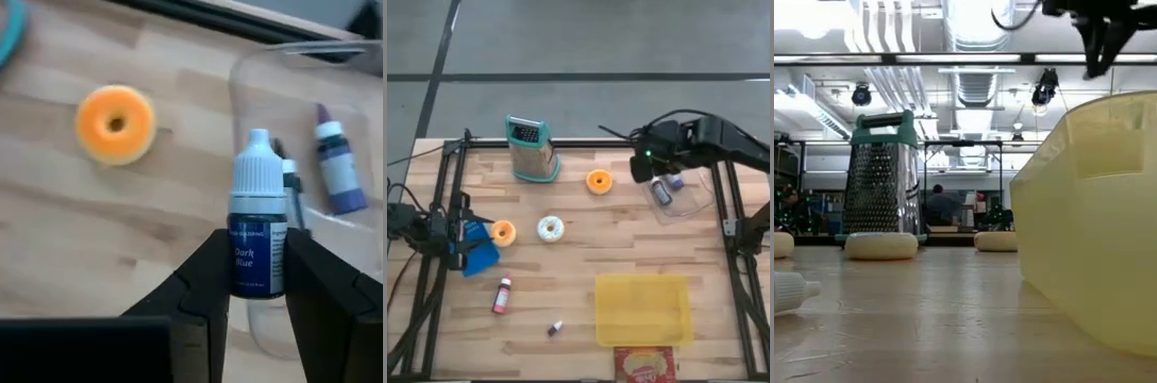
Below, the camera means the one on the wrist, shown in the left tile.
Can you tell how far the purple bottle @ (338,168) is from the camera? 341 mm.
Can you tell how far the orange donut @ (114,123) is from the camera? 373 mm.
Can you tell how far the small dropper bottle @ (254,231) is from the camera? 94 mm.
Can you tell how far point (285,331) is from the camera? 357 mm.
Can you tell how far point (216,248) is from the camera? 89 mm.
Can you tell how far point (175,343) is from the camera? 36 mm.
